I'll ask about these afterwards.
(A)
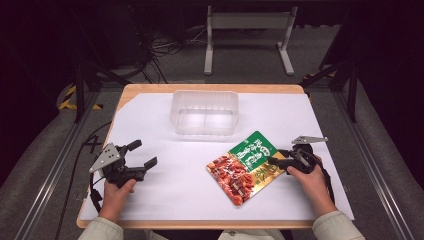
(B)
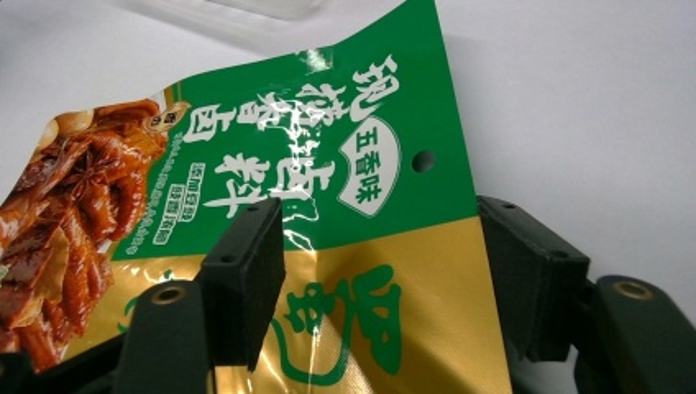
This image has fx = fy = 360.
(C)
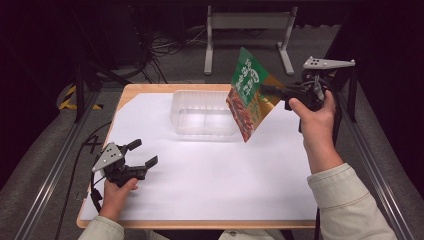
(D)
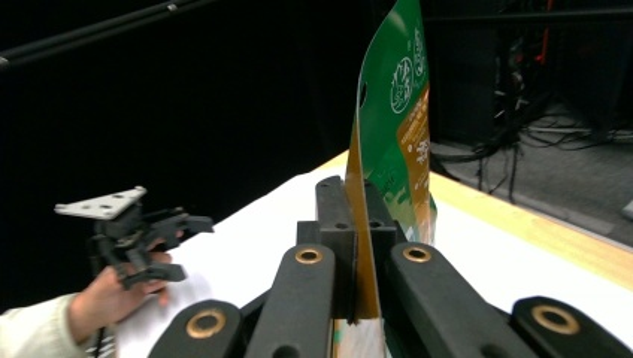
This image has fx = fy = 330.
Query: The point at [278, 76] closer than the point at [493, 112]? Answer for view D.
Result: Yes
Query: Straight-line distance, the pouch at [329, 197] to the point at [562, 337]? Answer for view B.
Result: I'd say 8.0 cm.
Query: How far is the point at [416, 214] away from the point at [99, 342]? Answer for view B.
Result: Estimated: 11.2 cm.
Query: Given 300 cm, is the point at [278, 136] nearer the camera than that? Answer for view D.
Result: Yes
